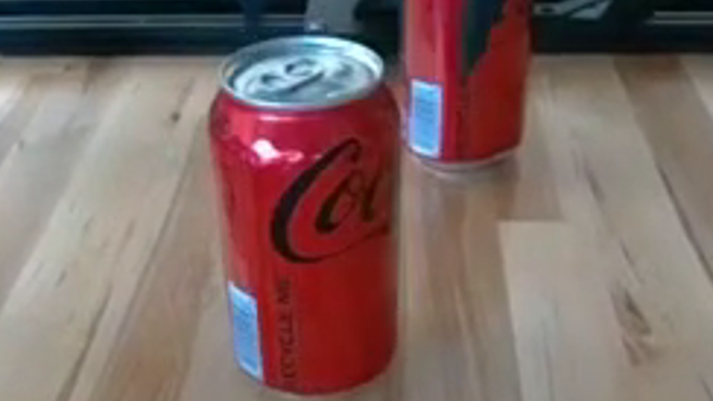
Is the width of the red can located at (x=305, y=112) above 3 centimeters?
Yes.
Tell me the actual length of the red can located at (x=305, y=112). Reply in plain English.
Roughly 13.0 centimeters.
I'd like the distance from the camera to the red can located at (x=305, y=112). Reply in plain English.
Estimated at 29.5 centimeters.
